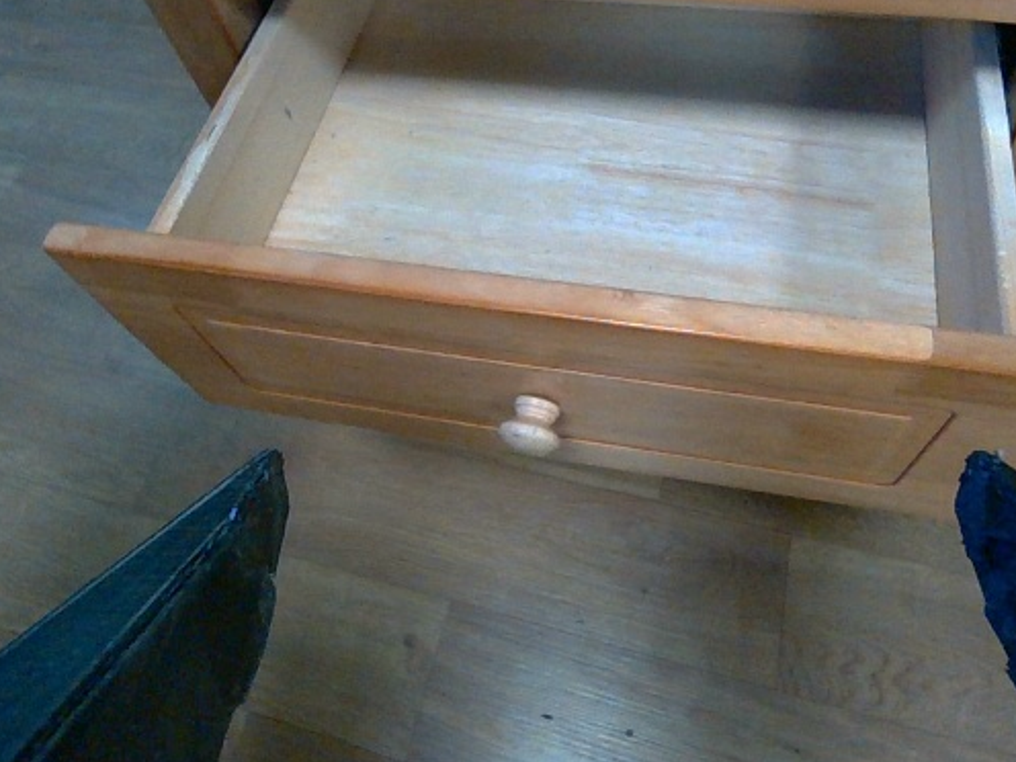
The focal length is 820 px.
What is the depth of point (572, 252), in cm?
41.0
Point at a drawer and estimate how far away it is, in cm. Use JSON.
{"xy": [724, 232], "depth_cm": 40.8}
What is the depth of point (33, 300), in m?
0.811
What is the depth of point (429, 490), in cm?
66.1
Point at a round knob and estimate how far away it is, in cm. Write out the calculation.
Pixel: (531, 437)
Endpoints: (520, 454), (547, 401)
Size in pixels = sqrt((547 - 520)^2 + (454 - 401)^2) = 59 px
Physical size: about 2.3 cm
Depth = focal length * physical size / size in pixels = 820 * 2.3 / 59 = 32.0 cm
